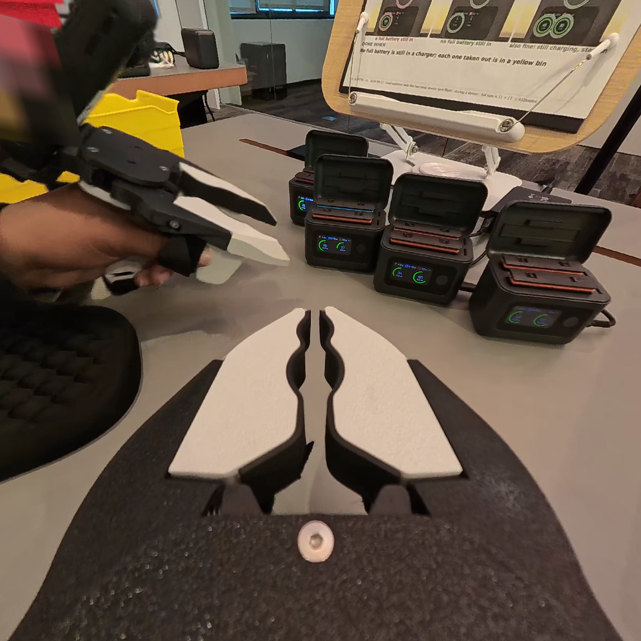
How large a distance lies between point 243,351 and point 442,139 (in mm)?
3642

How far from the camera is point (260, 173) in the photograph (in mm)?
499

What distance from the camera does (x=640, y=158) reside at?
2.764m

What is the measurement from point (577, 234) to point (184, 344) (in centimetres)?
32.0

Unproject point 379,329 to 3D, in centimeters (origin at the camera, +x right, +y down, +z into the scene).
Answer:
(4.9, 0.9, 25.6)

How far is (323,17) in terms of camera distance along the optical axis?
178.56 inches

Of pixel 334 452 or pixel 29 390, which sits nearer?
pixel 334 452

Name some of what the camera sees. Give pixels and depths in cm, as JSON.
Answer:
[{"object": "yellow bin", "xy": [140, 122], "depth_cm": 36.5}, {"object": "grey table", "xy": [538, 418], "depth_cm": 20.0}]

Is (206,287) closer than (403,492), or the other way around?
(403,492)

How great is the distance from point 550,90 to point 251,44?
188.72 inches

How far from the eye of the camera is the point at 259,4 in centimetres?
392.1

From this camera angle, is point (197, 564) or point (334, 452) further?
point (334, 452)

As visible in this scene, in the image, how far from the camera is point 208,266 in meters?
0.233

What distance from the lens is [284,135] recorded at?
655mm

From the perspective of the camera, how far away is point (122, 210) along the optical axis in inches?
7.73

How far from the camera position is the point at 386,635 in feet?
0.127

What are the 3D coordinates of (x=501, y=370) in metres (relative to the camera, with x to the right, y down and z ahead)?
(0.136, 0.039, 0.227)

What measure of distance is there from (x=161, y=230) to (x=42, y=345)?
121 millimetres
